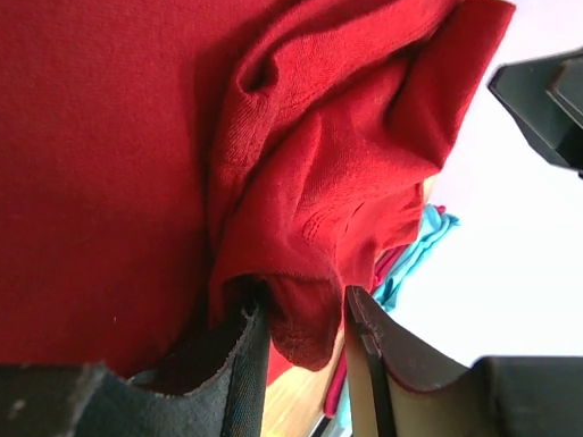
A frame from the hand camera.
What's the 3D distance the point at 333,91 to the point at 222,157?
5.3 centimeters.
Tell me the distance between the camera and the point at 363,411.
8.8 centimeters.
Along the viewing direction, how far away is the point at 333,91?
14.6 centimeters.
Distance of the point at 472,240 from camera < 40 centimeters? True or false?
False.
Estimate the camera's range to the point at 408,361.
7.7 centimeters.
